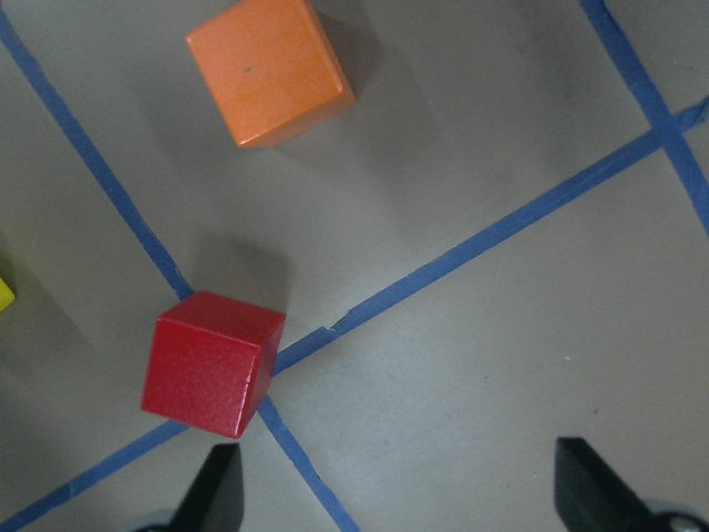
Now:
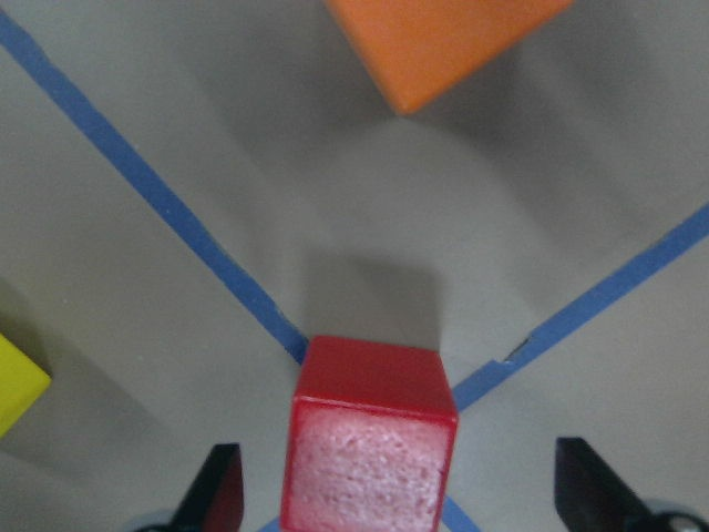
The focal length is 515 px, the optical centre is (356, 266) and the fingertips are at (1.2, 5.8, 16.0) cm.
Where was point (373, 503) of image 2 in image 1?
[203, 399]
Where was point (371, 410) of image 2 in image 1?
[205, 334]
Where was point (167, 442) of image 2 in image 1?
[88, 353]
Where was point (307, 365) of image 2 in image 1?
[179, 304]
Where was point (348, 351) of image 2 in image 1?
[215, 302]
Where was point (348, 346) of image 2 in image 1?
[218, 299]
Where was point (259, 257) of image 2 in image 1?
[168, 231]
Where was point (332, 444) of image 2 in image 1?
[178, 355]
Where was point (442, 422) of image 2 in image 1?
[252, 348]
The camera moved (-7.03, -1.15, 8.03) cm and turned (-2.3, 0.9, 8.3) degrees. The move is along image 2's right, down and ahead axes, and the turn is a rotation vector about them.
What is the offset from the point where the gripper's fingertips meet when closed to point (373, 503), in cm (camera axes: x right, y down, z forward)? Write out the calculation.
In image 1: (203, 399)
Lens distortion: small
With the camera's turn undone = (203, 399) rotated by (2.3, -0.9, -8.3) degrees = (215, 399)
Parallax in x = 215 - 373 = -158 px
Pixels from centre = 215 - 356 = -141 px
Depth = (focal length × move right - pixels from centre × move ahead) / parallax = (515 × (-7.03) - (-141) × 8.03) / (-158) = (-3620.45 - (-1132.23)) / (-158) = -2488.22 / (-158) = 15.7 cm
Right of the camera = (x - centre x) × depth / focal length = (373 - 356) × 15.7 / 515 = 0.5 cm
Down from the camera = (y - centre y) × depth / focal length = (503 - 266) × 15.7 / 515 = 7.2 cm
Offset = (right, down, depth) - fingertips = (0.5, 7.2, 15.7) - (1.2, 5.8, 16.0) = (-0.7, 1.4, -0.3) cm
Between the fingers? maybe
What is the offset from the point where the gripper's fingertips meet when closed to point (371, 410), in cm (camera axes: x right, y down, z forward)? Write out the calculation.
In image 1: (205, 334)
Lens distortion: small
With the camera's turn undone = (205, 334) rotated by (2.3, -0.9, -8.3) degrees = (207, 335)
Parallax in x = 207 - 371 = -164 px
Pixels from centre = 207 - 356 = -149 px
Depth = (focal length × move right - pixels from centre × move ahead) / parallax = (515 × (-7.03) - (-149) × 8.03) / (-164) = (-3620.45 - (-1196.47)) / (-164) = -2423.98 / (-164) = 14.8 cm
Right of the camera = (x - centre x) × depth / focal length = (371 - 356) × 14.8 / 515 = 0.4 cm
Down from the camera = (y - centre y) × depth / focal length = (410 - 266) × 14.8 / 515 = 4.1 cm
Offset = (right, down, depth) - fingertips = (0.4, 4.1, 14.8) - (1.2, 5.8, 16.0) = (-0.8, -1.7, -1.2) cm
Between the fingers? maybe
